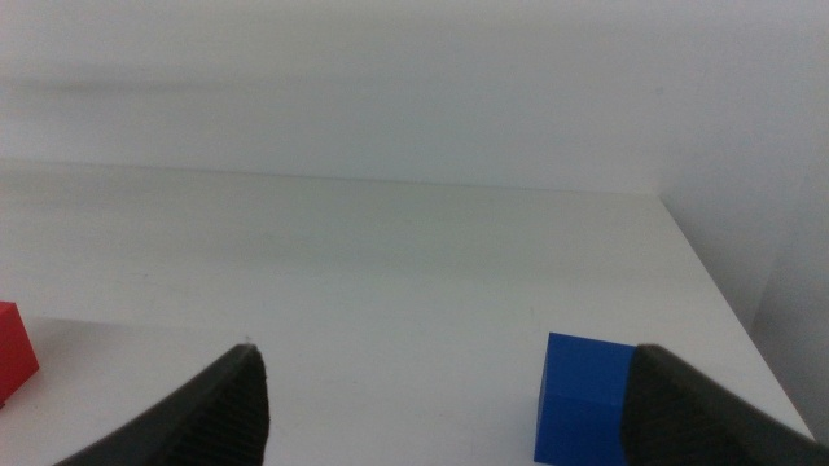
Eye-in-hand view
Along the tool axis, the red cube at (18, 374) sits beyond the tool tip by 19.4 cm.
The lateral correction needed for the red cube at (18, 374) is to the left.
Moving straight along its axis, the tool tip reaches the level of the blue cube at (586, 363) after 15.9 cm.
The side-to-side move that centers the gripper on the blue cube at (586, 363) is 8.2 cm right.
